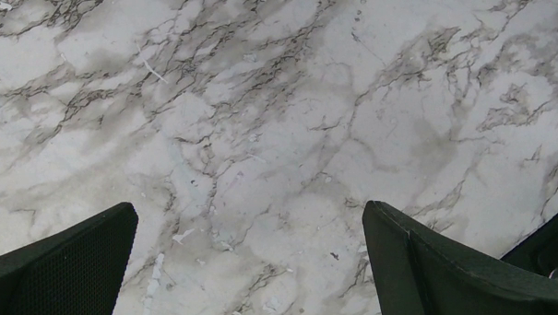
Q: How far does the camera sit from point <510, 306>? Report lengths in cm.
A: 6.4 cm
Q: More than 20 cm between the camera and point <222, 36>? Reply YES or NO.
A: YES
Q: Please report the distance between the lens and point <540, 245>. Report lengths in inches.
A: 15.2 in
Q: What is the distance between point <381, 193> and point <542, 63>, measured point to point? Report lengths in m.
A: 0.224 m
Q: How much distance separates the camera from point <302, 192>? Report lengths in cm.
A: 34.0 cm
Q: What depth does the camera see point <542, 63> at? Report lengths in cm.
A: 40.9 cm
